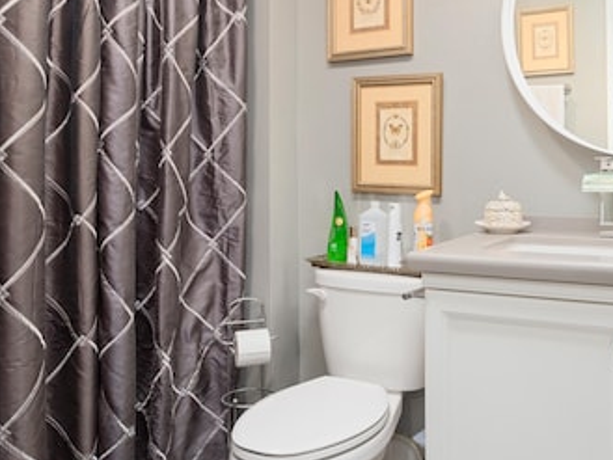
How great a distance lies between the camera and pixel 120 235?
163cm

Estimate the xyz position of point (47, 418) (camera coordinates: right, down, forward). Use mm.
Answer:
(-640, 475, 1613)

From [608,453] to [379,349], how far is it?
0.76 meters

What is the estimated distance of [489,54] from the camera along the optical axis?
5.64ft

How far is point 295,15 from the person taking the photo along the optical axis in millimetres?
2146

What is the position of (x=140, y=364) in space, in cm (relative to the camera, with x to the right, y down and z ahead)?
(-48, 40, 185)

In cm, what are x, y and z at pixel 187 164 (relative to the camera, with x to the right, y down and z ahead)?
(-37, -22, 190)

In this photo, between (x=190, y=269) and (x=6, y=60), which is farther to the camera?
(x=190, y=269)

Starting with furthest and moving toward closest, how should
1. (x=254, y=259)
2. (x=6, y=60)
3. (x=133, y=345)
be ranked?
(x=254, y=259), (x=133, y=345), (x=6, y=60)

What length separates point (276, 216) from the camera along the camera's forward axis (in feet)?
6.90

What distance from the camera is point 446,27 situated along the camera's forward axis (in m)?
1.80

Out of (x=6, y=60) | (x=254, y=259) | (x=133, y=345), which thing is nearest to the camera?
(x=6, y=60)

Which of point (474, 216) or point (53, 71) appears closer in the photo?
point (53, 71)

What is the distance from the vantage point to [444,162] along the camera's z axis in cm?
185

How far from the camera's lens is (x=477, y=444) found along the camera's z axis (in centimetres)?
125

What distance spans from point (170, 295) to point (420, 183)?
89 cm

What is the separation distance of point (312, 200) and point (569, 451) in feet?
4.36

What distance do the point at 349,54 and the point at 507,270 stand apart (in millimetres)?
1185

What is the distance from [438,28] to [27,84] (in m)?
1.22

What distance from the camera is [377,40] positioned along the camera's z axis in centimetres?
195

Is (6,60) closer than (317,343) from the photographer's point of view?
Yes

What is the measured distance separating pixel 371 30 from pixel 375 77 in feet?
0.56

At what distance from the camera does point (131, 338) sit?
5.47ft
